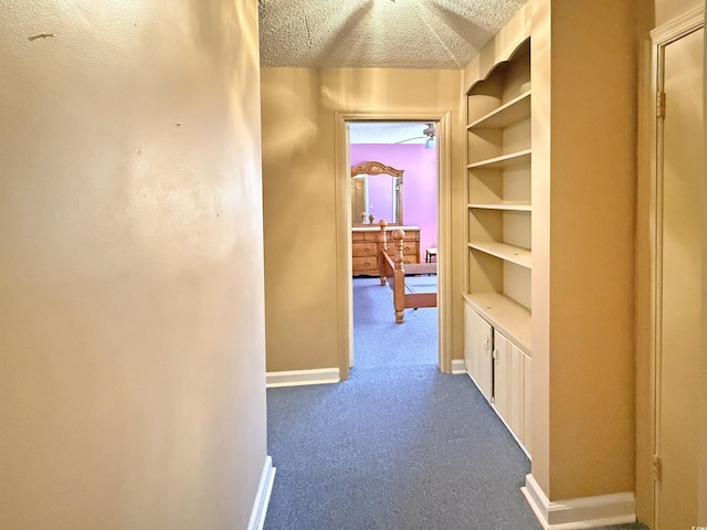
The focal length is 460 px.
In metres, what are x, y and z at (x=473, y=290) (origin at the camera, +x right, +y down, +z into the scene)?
(0.90, 0.20, 3.43)

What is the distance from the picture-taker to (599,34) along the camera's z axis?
68.7 inches

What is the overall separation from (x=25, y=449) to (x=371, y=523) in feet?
5.48

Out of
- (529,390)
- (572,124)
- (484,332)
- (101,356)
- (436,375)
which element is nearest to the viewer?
(101,356)

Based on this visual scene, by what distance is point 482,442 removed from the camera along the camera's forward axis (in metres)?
2.49

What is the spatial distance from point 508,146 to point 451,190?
1.65ft

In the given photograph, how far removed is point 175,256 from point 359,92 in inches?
101

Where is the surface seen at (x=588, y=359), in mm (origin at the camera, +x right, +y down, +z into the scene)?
(945, 380, 1834)

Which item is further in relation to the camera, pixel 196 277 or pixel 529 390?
pixel 529 390

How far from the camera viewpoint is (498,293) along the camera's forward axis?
3.44 meters

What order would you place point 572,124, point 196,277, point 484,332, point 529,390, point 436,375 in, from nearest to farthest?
1. point 196,277
2. point 572,124
3. point 529,390
4. point 484,332
5. point 436,375

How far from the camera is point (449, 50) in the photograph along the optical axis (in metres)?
2.91

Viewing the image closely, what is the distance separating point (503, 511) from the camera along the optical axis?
1939 mm

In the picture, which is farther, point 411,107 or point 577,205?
point 411,107

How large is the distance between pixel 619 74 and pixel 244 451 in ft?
6.64

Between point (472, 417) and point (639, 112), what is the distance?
1866 millimetres

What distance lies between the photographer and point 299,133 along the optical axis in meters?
3.20

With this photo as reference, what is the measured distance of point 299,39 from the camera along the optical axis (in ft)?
8.75

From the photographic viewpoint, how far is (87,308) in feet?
2.12

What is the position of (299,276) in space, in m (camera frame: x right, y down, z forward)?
(-0.39, 0.08, 3.29)

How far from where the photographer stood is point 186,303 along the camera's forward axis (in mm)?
1079

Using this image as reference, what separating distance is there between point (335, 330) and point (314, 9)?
2.07m

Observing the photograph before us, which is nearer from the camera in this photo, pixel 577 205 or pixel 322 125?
pixel 577 205
